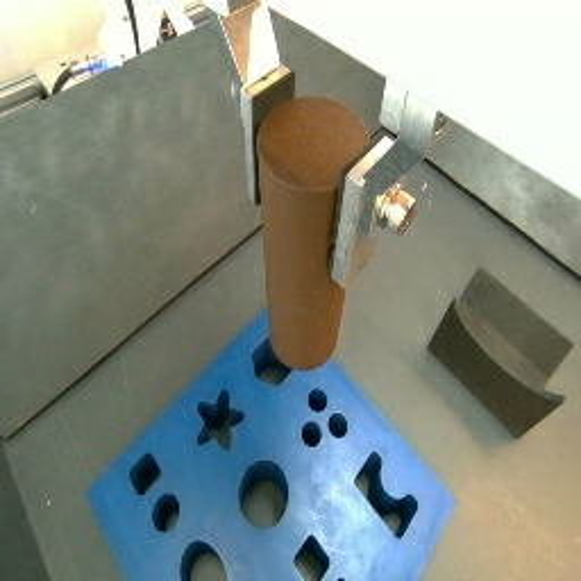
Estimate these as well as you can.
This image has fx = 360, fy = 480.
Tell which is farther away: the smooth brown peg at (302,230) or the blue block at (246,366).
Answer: the blue block
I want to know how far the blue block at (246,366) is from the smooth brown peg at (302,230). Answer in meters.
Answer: ~0.247 m
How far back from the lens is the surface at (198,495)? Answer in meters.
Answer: ~0.304 m
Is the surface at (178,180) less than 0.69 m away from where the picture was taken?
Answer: yes
